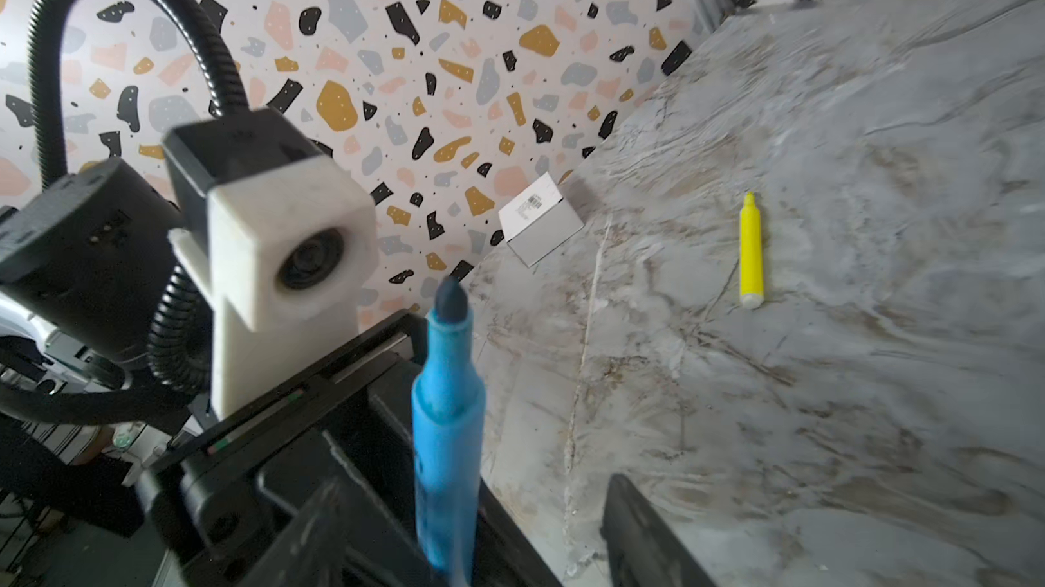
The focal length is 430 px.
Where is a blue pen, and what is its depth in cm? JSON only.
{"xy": [448, 393], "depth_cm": 8.2}
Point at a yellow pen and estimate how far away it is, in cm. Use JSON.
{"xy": [752, 240], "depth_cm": 36.4}
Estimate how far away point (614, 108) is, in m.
0.73
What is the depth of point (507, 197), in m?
0.74
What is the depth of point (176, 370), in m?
0.14
